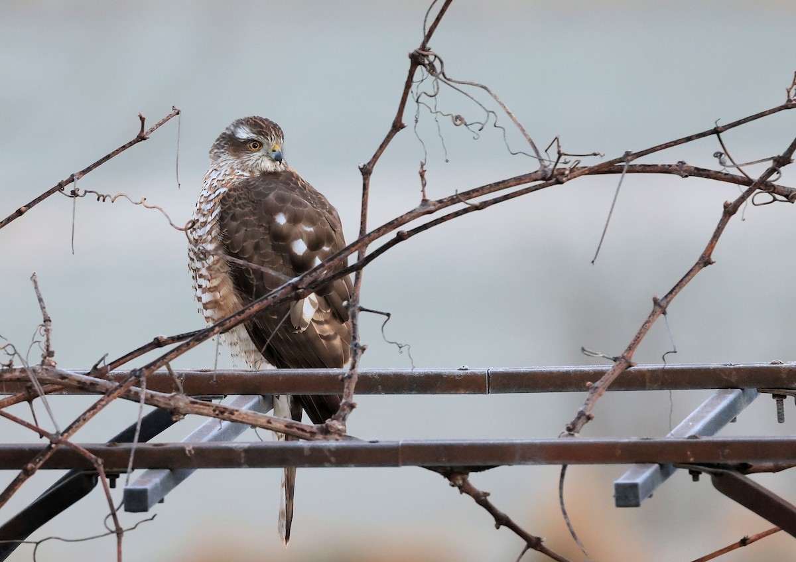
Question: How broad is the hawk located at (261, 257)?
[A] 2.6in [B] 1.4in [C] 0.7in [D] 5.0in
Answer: D

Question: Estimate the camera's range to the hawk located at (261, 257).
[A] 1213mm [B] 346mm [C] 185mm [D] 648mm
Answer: A

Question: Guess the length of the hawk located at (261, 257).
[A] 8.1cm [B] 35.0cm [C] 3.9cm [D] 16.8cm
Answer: B

